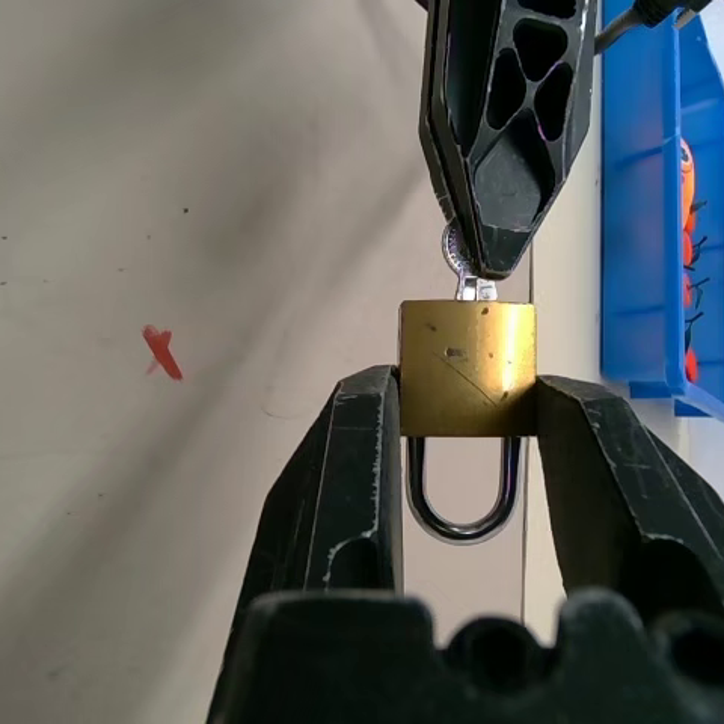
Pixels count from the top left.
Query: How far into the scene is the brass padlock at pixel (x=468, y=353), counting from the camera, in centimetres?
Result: 10.3 centimetres
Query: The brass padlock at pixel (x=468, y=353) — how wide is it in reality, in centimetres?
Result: 2.4 centimetres
